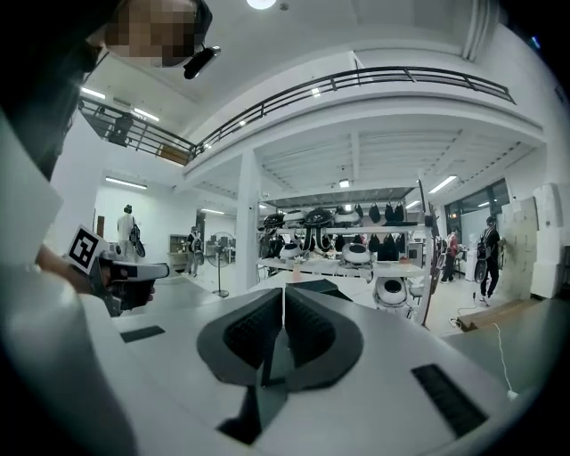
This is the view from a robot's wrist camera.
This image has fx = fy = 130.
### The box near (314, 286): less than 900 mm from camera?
Yes

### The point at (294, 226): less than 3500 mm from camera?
Yes

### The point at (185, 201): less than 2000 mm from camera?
No

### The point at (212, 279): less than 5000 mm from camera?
Yes

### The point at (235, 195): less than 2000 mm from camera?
No

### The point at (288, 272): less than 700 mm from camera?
No

